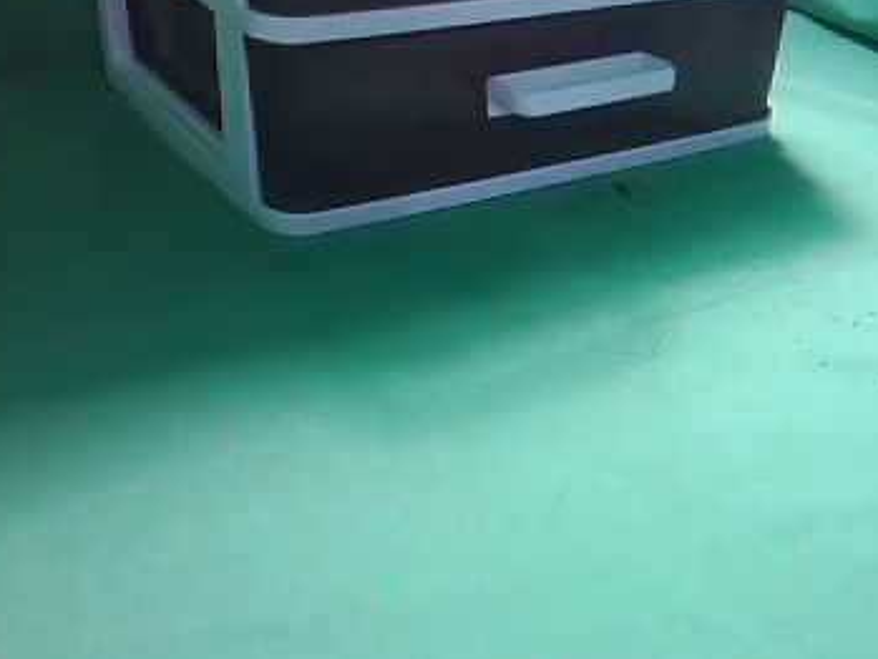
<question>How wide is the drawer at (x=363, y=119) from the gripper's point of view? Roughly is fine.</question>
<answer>8cm</answer>
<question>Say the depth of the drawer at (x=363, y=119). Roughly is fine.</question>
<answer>60cm</answer>
